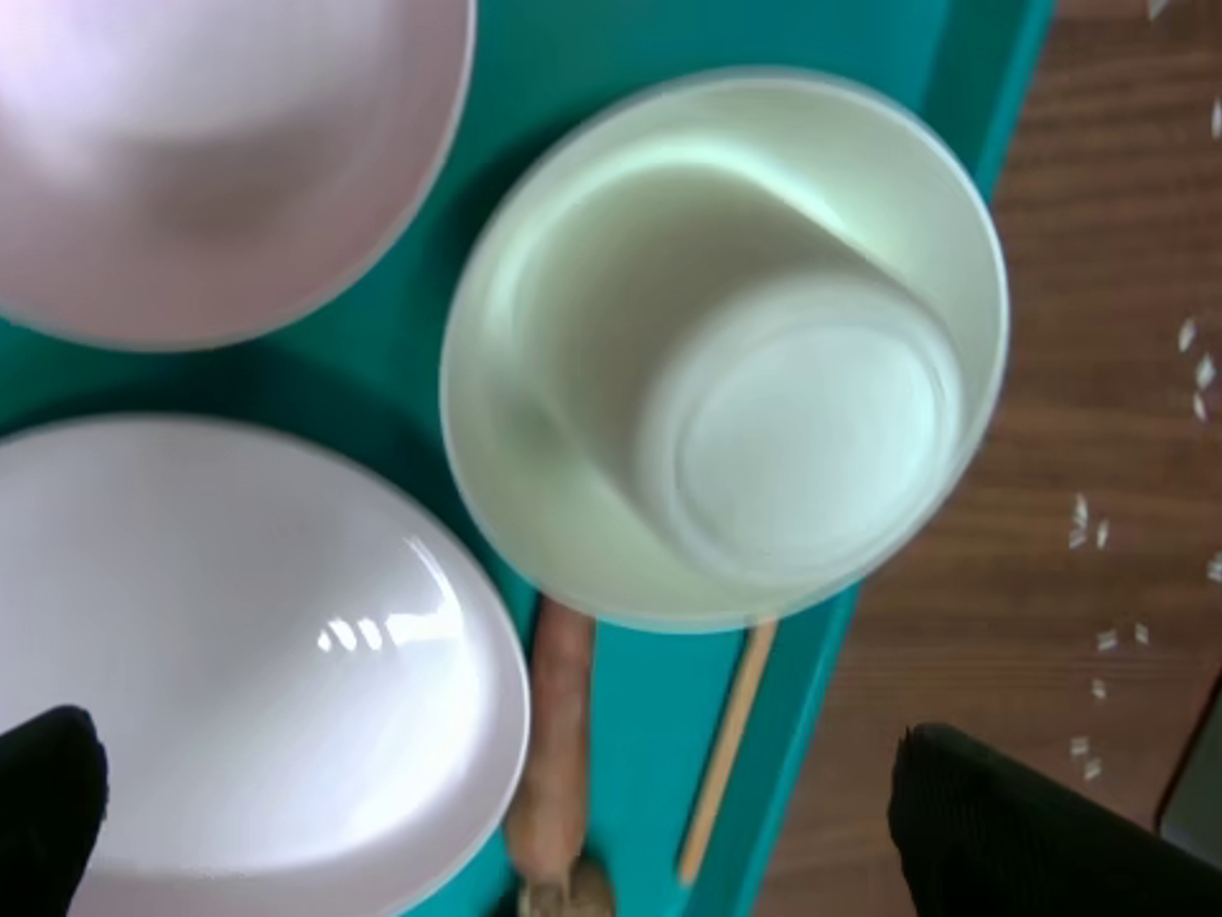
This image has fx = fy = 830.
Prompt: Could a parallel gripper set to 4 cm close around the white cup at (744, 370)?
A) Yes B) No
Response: B)

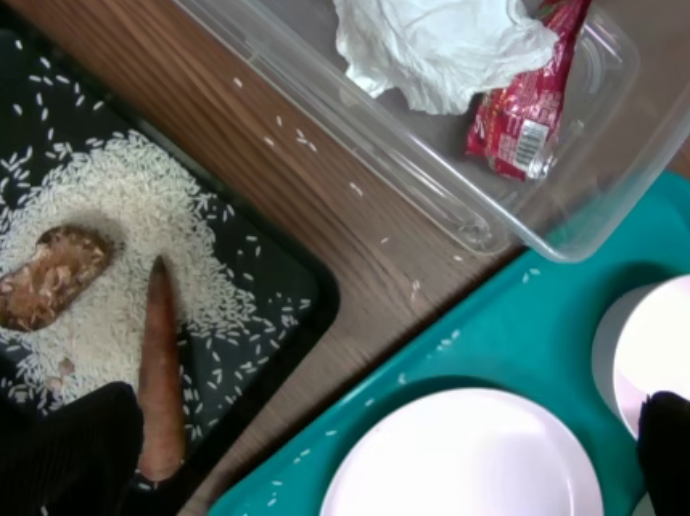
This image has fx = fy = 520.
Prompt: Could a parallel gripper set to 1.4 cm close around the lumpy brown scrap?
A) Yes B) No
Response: B)

